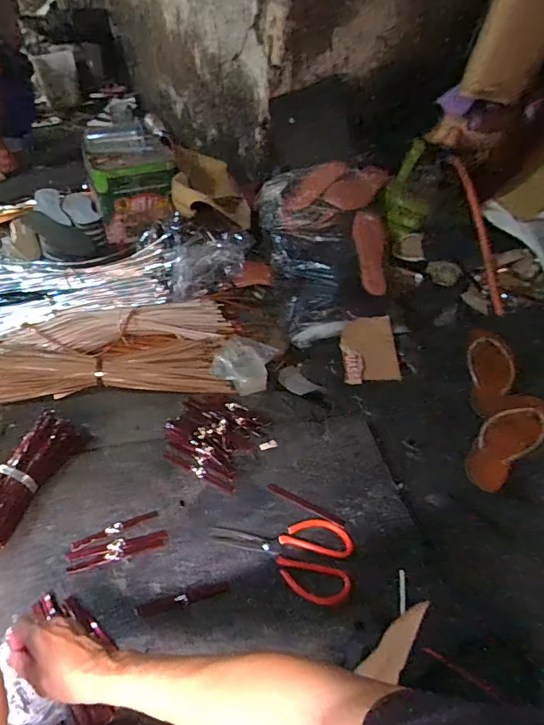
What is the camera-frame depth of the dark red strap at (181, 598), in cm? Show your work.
Opposite edges: (136, 614), (226, 583)
Physical size across the line of sight ≈ 14.4 cm
Size in the image = √((226 - 136)² + (614 - 583)²) = 95 px
Focal length ≈ 460 px
Depth = focal length · physical size / size in the image = 460 · 14.4 / 95 = 69.7 cm
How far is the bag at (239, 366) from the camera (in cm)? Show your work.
Opposite edges: (213, 361), (268, 374)
Physical size across the line of sight ≈ 12.6 cm
Size in the image = √((268 - 213)² + (374 - 361)²) = 57 px
Depth = focal length · physical size / size in the image = 460 · 12.6 / 57 = 101.7 cm
